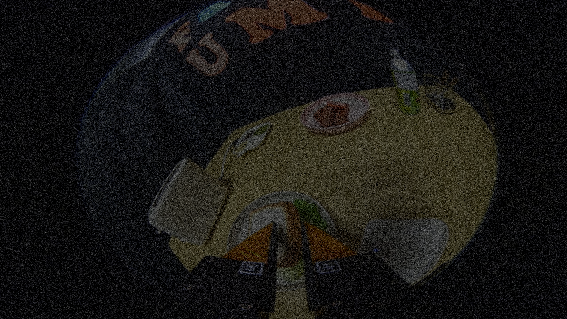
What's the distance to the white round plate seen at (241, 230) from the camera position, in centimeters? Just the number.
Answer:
24.8
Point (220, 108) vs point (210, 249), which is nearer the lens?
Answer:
point (210, 249)
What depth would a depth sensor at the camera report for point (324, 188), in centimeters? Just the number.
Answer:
25.9
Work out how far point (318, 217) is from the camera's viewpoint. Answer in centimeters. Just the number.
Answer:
19.5
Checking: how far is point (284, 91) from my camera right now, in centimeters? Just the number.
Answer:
63.8
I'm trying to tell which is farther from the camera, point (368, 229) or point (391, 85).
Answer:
point (391, 85)
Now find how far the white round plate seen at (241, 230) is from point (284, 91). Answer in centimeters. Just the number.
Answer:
68.9
